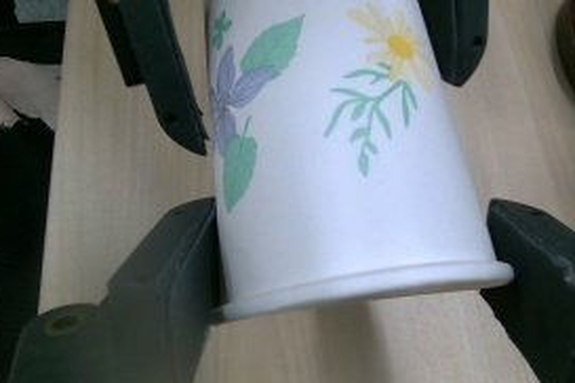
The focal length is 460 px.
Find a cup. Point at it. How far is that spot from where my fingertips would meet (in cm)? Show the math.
Where the fingertips would meet: pixel (349, 228), depth ≈ 11.2 cm
Cup: pixel (352, 215), depth ≈ 6.0 cm
Ahead = object depth - fingertip depth = 6.0 - 11.2 = -5.2 cm
Right of the fingertips ≈ -0.4 cm
Down from the fingertips ≈ -0.5 cm
Distance = √(ahead² + right² + down²) = √((-5.2)² + (-0.4)² + (-0.5)²) = 5.2 cm
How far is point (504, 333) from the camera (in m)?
0.154
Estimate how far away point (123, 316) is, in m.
0.059
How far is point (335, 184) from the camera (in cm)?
6.2
